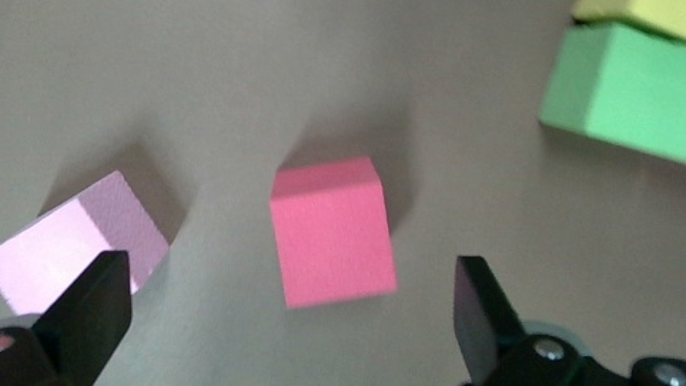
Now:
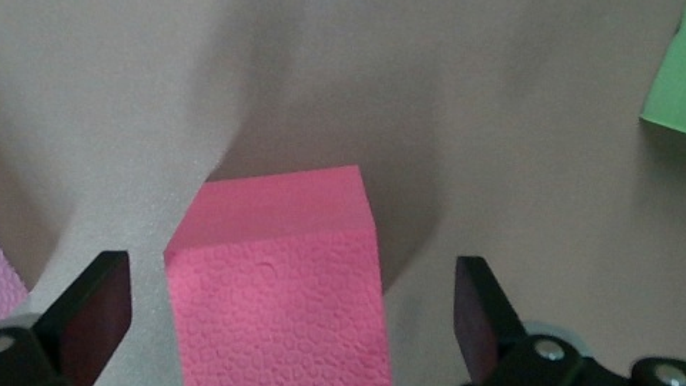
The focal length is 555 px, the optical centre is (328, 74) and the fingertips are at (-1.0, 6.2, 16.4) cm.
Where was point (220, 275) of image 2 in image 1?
[300, 212]
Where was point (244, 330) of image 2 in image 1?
[314, 241]
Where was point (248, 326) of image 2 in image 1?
[316, 239]
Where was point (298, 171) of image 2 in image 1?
[333, 162]
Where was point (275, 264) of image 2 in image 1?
[329, 205]
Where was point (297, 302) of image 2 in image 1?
[342, 226]
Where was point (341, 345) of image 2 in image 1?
[366, 249]
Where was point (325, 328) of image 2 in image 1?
[357, 240]
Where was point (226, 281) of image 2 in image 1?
[303, 215]
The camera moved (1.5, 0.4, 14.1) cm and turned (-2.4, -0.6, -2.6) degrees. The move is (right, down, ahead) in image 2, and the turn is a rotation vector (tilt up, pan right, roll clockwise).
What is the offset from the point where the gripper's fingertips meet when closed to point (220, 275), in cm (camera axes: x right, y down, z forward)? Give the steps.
Match in image 1: (300, 212)
Lens distortion: small
Without the rotation = (300, 212) rotated by (2.4, 0.6, 2.6) degrees = (300, 186)
Shift in y = 186 - 275 = -89 px
Pixels from centre = 186 - 74 = 112 px
Depth = (focal length × move down - pixels from centre × move ahead) / shift = (555 × 0.4 - 112 × 14.1) / (-89) = (222 - 1579.2) / (-89) = -1357.2 / (-89) = 15.2 cm
Right of the camera = (x - centre x) × depth / focal length = (220 - 328) × 15.2 / 555 = -3.0 cm
Down from the camera = (y - centre y) × depth / focal length = (275 - 74) × 15.2 / 555 = 5.5 cm
From the fingertips = (right, down, depth) - fingertips = (-3.0, 5.5, 15.2) - (-1.0, 6.2, 16.4) = (-2.0, -0.7, -1.2) cm
Between the fingers? yes
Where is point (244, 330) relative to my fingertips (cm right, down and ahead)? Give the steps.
Match in image 1: (314, 241)
Lens distortion: small
Without the rotation = (314, 241) rotated by (2.4, 0.6, 2.6) degrees = (313, 215)
Shift in y = 215 - 330 = -115 px
Pixels from centre = 215 - 74 = 141 px
Depth = (focal length × move down - pixels from centre × move ahead) / shift = (555 × 0.4 - 141 × 14.1) / (-115) = (222 - 1988.1) / (-115) = -1766.1 / (-115) = 15.4 cm
Right of the camera = (x - centre x) × depth / focal length = (244 - 328) × 15.4 / 555 = -2.3 cm
Down from the camera = (y - centre y) × depth / focal length = (330 - 74) × 15.4 / 555 = 7.1 cm
From the fingertips = (right, down, depth) - fingertips = (-2.3, 7.1, 15.4) - (-1.0, 6.2, 16.4) = (-1.3, 0.9, -1.0) cm
Between the fingers? yes
